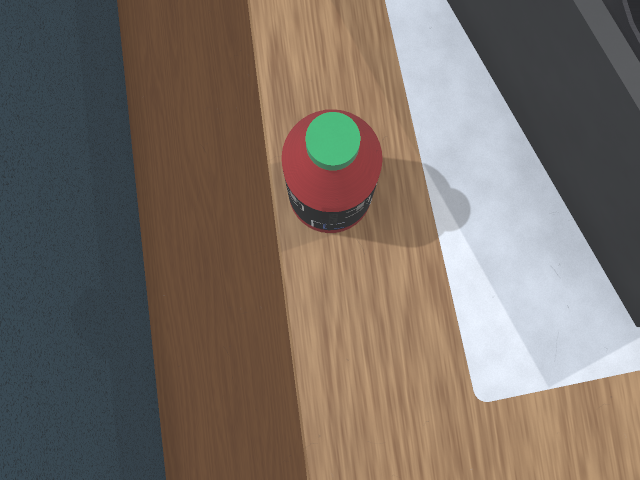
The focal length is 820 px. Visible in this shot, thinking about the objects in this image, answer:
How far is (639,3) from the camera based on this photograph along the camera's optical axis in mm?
608

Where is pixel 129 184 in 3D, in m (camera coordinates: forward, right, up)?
(1.299, -0.302, 0.088)

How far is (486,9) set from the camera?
1.815 feet

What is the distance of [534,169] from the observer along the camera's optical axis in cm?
59.8

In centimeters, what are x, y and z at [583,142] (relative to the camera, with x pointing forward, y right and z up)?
(51.3, 16.5, 6.1)

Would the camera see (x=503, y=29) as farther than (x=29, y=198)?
No

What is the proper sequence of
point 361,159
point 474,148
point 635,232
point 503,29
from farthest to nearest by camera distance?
1. point 474,148
2. point 503,29
3. point 635,232
4. point 361,159

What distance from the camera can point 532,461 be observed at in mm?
570

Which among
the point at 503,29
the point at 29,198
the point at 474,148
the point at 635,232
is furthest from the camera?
the point at 29,198

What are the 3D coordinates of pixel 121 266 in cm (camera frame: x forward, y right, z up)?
(117.1, -28.4, -3.8)

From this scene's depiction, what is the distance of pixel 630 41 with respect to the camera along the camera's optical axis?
0.518m

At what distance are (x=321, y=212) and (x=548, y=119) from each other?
0.169m

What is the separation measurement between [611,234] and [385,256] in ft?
0.507

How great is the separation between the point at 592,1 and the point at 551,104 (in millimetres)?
101

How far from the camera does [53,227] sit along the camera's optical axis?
879mm

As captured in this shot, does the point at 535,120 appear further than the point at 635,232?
Yes

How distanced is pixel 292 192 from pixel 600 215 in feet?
0.683

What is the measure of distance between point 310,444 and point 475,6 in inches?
12.84

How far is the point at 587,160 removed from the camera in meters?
0.521

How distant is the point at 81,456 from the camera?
2.864ft

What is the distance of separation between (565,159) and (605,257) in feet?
0.253

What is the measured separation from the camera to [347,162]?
44.8 centimetres

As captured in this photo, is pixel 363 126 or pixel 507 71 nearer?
pixel 363 126
